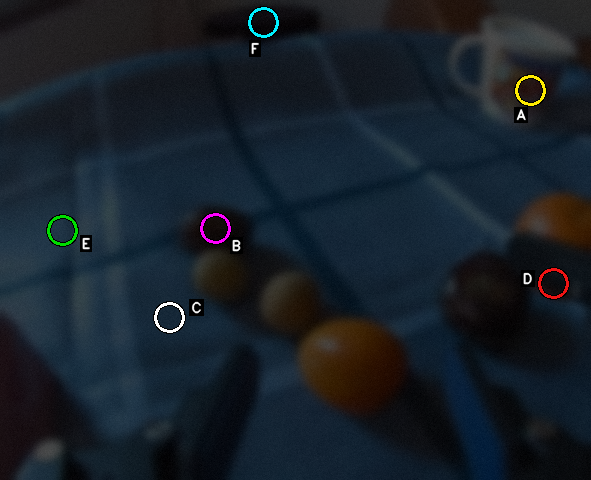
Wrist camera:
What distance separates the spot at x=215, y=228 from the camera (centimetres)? 18.5 cm
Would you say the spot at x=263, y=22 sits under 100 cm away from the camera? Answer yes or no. No
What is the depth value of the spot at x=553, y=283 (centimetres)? 11.4 cm
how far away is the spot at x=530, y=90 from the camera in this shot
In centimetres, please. 31.0 cm
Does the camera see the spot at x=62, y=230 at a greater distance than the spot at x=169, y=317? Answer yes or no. Yes
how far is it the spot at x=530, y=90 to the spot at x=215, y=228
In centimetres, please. 31.8 cm
